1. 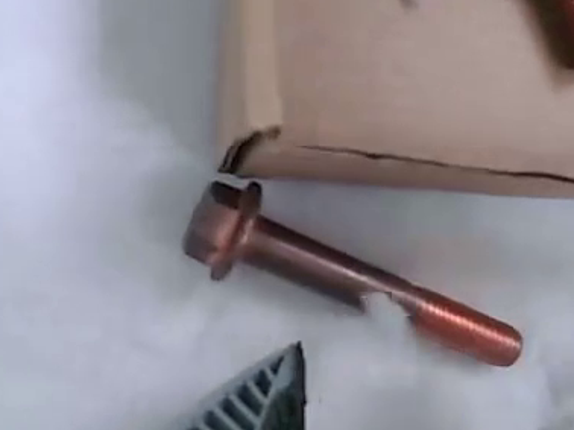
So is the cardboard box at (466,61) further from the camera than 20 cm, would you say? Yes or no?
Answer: No
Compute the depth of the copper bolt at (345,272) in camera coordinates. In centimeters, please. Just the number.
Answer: 14
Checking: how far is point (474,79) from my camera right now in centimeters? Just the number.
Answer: 16
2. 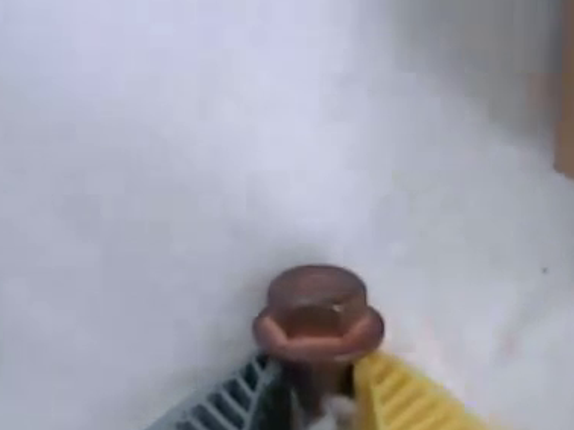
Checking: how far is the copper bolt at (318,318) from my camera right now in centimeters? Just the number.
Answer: 11
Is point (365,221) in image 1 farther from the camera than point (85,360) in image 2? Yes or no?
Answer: Yes
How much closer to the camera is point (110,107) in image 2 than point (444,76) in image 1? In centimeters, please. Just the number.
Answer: 4
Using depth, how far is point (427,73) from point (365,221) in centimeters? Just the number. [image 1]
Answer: 4
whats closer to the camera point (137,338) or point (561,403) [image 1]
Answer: point (137,338)
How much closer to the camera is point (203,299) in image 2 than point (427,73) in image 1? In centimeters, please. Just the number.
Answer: 3
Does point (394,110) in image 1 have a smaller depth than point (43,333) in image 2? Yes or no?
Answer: No
